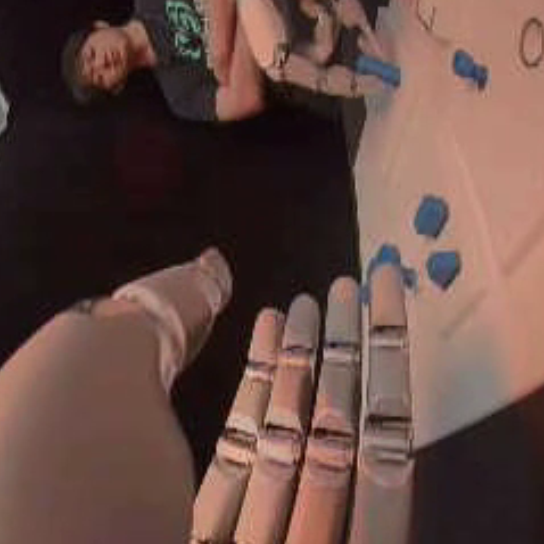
Find out if the point at (253, 237) is farther than 200 centimetres from the camera
Answer yes or no.
No
Is it more than 60 centimetres from the camera to the point at (149, 158)? Answer yes or no.
Yes
distance camera the point at (108, 251)
(Unit: cm) Round it.
About 92 centimetres
Which one is closer to the lens, the point at (28, 285) or the point at (62, 151), in this image?
The point at (28, 285)
distance camera the point at (137, 130)
(Unit: cm) Round it.
About 115 centimetres
i need the depth for the point at (128, 146)
(Unit: cm) Round it.
About 111 centimetres
